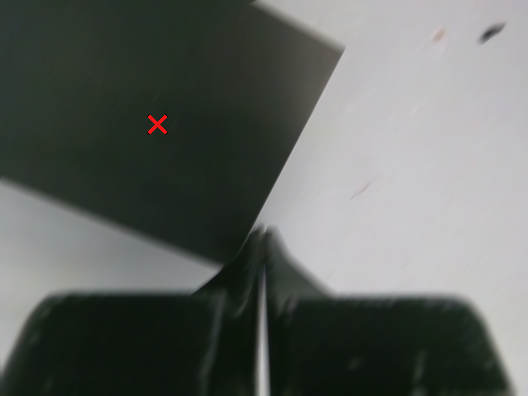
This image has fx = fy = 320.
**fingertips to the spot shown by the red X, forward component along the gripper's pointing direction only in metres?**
0.014 meters.

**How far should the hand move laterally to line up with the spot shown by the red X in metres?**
Left: 0.038 meters.

